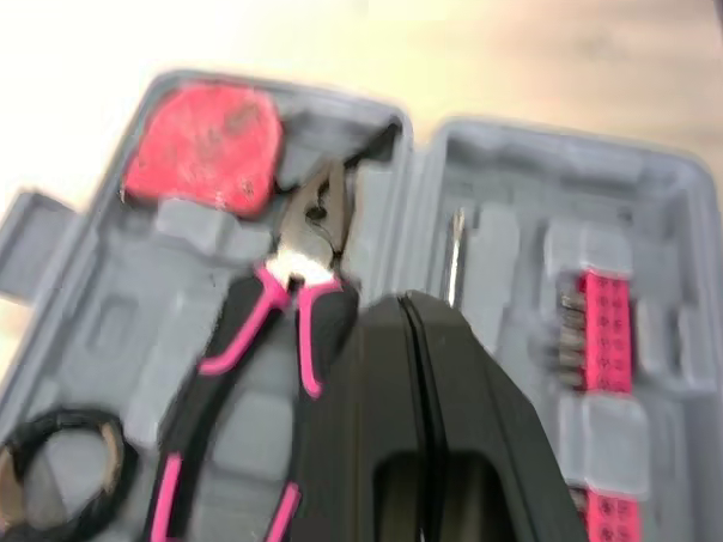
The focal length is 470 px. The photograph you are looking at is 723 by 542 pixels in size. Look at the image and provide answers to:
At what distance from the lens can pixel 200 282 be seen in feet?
0.587

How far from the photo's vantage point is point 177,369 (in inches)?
6.48

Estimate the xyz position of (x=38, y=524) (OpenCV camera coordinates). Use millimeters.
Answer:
(-102, 80, 148)

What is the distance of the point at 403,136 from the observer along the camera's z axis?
0.649 ft

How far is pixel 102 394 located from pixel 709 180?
24.7cm

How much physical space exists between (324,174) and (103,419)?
12.0 centimetres

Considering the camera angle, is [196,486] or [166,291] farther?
[166,291]

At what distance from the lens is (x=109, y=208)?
0.615 ft

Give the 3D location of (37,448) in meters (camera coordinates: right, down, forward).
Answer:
(-0.108, 0.059, 0.156)

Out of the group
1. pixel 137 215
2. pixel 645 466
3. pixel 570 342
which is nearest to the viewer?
pixel 645 466

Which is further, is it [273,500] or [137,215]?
[137,215]

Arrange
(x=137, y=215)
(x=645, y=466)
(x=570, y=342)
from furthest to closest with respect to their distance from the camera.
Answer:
1. (x=137, y=215)
2. (x=570, y=342)
3. (x=645, y=466)

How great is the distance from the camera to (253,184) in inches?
7.44

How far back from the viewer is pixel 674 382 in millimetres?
161

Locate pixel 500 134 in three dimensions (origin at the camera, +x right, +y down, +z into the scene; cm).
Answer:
(5.9, -5.8, 19.6)

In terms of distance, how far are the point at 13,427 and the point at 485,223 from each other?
0.598 feet

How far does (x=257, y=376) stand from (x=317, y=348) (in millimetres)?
24

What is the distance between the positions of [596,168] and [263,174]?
13.9 centimetres

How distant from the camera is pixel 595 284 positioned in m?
0.172

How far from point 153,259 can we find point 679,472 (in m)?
0.203

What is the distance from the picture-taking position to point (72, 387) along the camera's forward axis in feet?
0.544

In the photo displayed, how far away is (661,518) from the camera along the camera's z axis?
0.484 feet
